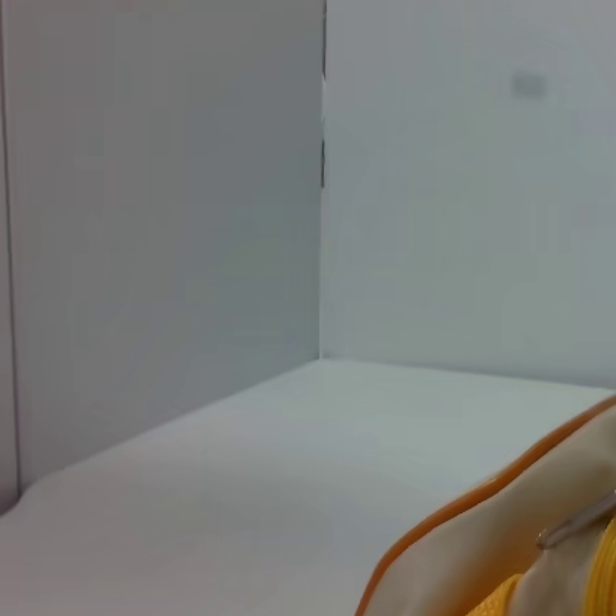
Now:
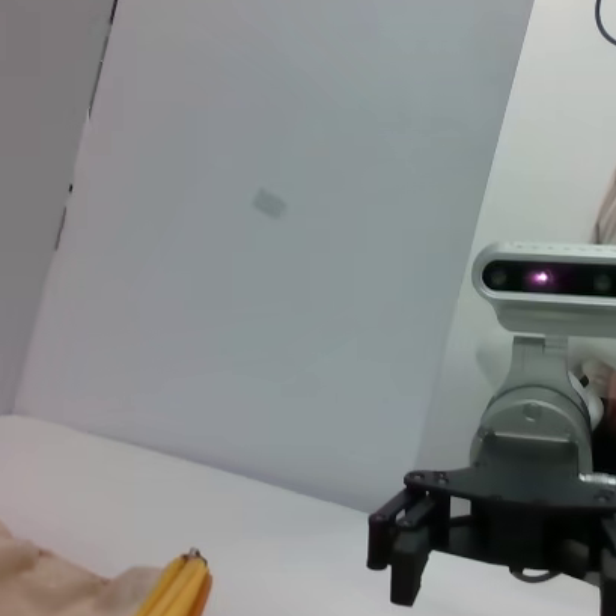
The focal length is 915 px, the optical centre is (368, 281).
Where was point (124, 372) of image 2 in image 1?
[415, 297]
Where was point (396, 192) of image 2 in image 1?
out of view
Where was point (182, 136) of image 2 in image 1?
[421, 39]
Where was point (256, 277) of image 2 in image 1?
[530, 170]
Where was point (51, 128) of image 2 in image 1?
[292, 65]
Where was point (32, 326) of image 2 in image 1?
[318, 268]
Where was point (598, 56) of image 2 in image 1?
out of view
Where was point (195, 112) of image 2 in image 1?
[428, 9]
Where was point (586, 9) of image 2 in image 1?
out of view
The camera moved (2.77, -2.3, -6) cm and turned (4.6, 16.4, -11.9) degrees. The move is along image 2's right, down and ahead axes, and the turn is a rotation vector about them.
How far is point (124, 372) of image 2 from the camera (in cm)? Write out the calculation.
Match in image 1: (415, 297)
Lens distortion: small
Corrected for the turn = (415, 297) rotated by (-4.6, -16.4, 11.9) degrees = (138, 354)
Shift in y = 354 - 372 = -18 px
Pixels from centre = 354 - 281 = 73 px
Depth = (focal length · move down - pixels from centre · move ahead) / shift = (915 · (-2.3) - 73 · (-6)) / (-18) = (-2104.5 - (-438)) / (-18) = -1666.5 / (-18) = 92.6 cm
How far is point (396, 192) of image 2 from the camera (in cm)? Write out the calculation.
Match in image 1: out of view, so can't triangulate
Depth by eye ≈ 89.0 cm
